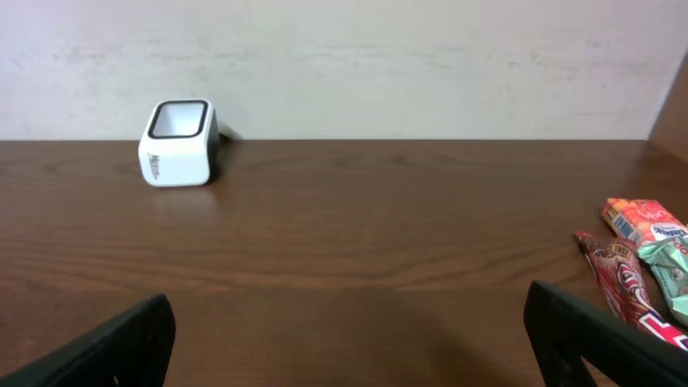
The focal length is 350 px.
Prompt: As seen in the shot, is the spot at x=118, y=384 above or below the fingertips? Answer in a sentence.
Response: The spot at x=118, y=384 appears below the fingertips in the shot.

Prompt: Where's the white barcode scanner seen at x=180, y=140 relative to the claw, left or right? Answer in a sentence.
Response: The side of the gripper that the white barcode scanner seen at x=180, y=140 is on is the left.

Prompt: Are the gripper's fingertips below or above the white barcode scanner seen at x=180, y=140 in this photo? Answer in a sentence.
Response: In the photo, the gripper's fingertips are below the white barcode scanner seen at x=180, y=140.

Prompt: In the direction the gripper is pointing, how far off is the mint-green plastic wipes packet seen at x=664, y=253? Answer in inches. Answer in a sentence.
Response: In the gripper's forward direction, the gap from the tips to the mint-green plastic wipes packet seen at x=664, y=253 measures 8.1 inches.

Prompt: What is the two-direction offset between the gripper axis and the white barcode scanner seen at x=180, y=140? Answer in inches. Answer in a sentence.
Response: The in-plane displacement from the gripper axis to the white barcode scanner seen at x=180, y=140 amounts to 8.4 inches to the left and 2.2 inches down.

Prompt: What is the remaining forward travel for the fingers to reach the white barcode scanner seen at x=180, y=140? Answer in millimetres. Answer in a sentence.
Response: Along the tool axis, the white barcode scanner seen at x=180, y=140 sits beyond the tool tip by 370 millimetres.

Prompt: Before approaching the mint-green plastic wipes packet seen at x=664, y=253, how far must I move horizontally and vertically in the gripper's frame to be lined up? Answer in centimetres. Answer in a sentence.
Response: To center the mint-green plastic wipes packet seen at x=664, y=253 on the tool axis, the gripper moves 30.6 centimetres to the right and 11.8 centimetres down.

